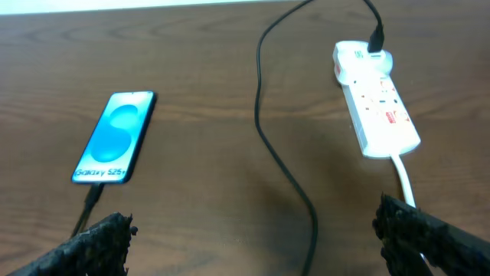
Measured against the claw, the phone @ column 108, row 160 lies left.
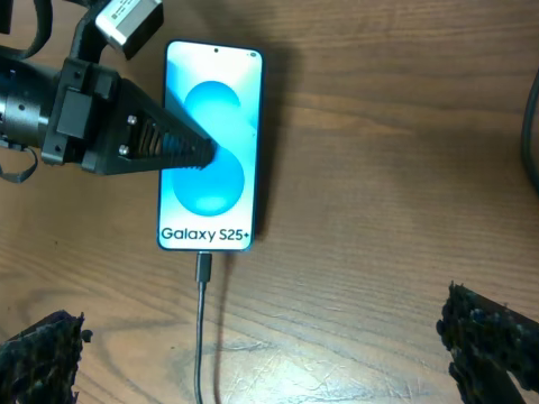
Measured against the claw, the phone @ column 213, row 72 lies left.
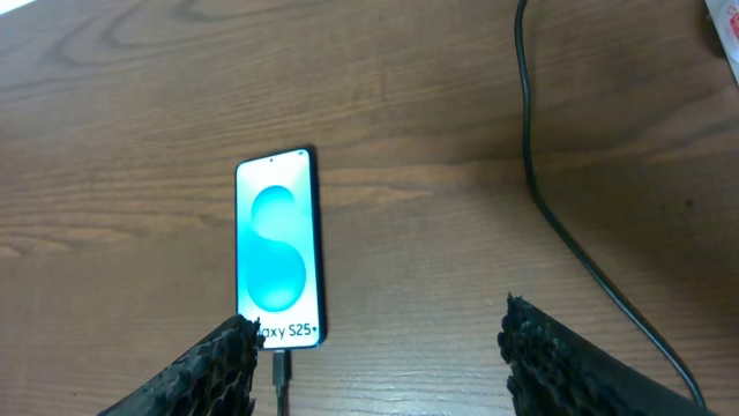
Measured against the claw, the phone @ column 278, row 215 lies left.
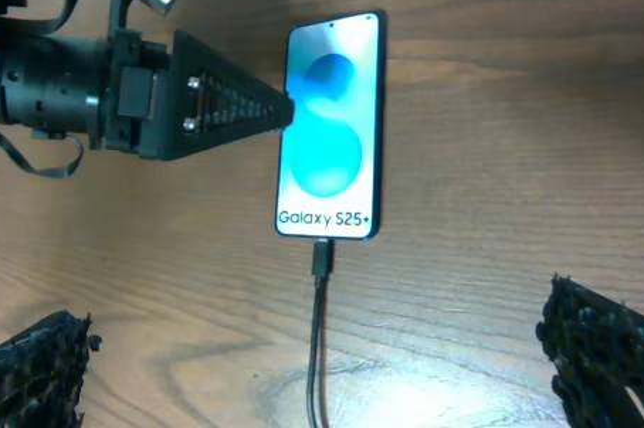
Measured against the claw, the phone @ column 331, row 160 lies right.
